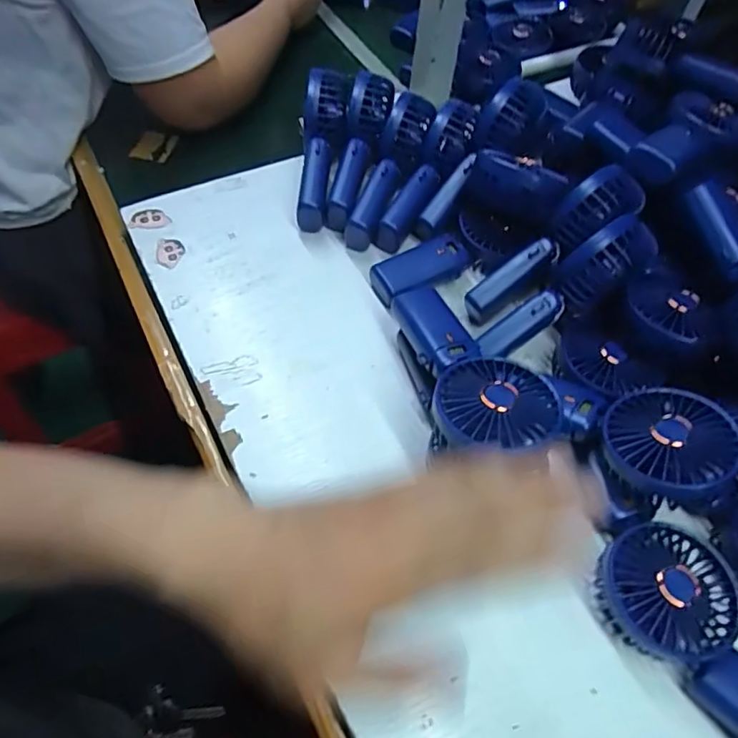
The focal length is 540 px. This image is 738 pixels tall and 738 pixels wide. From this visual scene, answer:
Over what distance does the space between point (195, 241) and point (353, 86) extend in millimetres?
232

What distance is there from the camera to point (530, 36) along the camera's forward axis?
0.839m

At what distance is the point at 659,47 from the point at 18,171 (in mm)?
757

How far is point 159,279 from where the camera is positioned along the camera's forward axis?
20.63 inches

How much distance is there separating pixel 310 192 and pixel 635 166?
29.3 centimetres

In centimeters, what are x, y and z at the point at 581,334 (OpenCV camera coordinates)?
(19.3, -3.2, 49.7)

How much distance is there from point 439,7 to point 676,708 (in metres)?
0.682

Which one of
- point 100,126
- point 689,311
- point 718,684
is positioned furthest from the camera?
point 100,126

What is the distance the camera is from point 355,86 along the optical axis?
1.875ft

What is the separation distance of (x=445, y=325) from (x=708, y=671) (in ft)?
0.964

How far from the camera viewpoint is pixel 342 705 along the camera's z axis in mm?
345

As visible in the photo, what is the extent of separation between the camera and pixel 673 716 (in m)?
0.358

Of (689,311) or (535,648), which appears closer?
(535,648)

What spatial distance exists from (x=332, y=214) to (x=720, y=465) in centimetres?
39.8

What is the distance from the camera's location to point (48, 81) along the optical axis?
611 millimetres

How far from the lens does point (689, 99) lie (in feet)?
1.756

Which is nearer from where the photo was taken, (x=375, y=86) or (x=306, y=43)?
(x=375, y=86)

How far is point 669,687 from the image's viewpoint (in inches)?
14.50

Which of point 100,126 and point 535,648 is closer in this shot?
point 535,648

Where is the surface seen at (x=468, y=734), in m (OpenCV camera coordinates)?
(0.063, 0.232, 0.346)

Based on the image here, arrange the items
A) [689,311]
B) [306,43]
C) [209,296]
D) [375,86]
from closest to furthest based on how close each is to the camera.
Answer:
[689,311] → [209,296] → [375,86] → [306,43]

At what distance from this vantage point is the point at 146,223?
562mm

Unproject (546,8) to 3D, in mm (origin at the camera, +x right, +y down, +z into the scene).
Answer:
(297, -602, 910)
